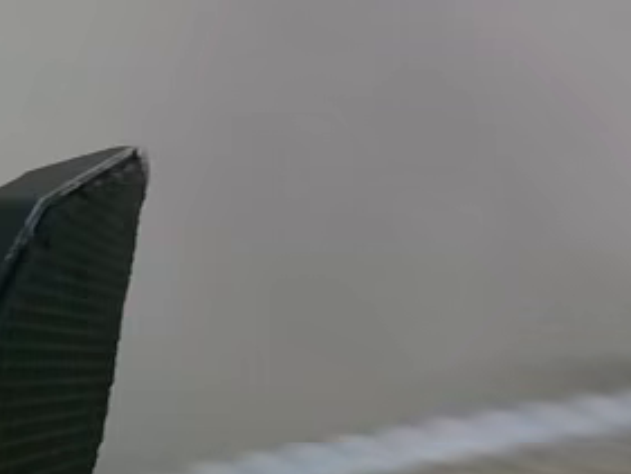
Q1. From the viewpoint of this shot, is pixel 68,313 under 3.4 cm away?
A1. No

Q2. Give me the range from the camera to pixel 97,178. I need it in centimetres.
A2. 9.0 cm

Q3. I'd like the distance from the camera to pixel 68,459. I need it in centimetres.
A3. 8.2 cm

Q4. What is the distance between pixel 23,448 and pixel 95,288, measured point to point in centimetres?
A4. 2.0 cm

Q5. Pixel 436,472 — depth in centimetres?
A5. 18.3 cm

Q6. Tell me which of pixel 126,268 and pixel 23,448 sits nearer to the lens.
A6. Pixel 23,448

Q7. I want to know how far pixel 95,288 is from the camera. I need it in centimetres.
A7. 8.8 cm

